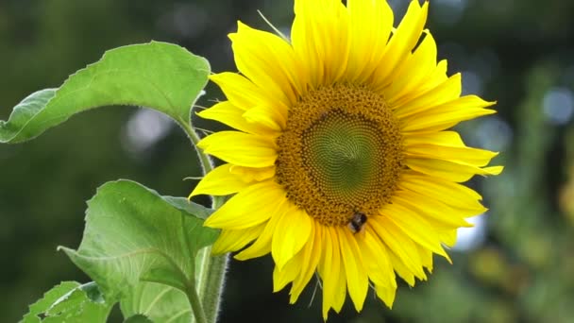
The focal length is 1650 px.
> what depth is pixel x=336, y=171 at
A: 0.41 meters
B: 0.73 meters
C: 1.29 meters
C
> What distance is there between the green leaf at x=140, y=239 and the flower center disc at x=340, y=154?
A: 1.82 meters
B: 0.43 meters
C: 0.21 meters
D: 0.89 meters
C
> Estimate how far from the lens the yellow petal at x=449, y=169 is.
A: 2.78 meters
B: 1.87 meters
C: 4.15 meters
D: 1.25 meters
D
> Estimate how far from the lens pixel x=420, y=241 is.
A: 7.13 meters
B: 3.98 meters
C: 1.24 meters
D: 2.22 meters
C
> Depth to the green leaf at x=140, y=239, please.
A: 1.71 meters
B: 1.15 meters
B
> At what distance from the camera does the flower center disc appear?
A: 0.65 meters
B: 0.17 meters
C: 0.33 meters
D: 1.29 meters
D
